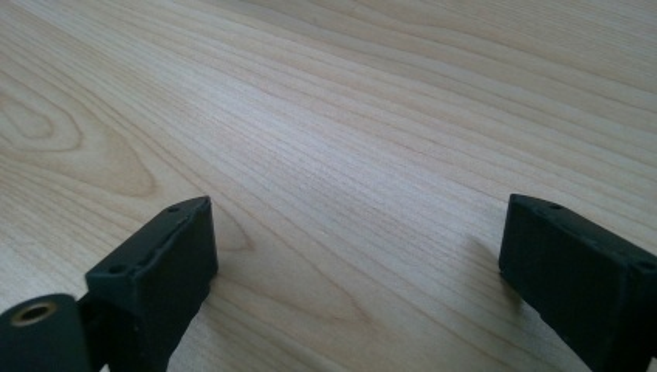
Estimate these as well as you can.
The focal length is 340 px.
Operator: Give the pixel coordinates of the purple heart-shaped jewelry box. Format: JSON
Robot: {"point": null}
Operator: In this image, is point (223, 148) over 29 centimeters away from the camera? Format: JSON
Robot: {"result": false}
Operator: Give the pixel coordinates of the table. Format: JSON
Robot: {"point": [326, 117]}
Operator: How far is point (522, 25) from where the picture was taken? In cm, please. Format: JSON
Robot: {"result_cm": 15.2}
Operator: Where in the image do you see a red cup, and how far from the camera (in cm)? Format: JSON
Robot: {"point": null, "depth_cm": null}
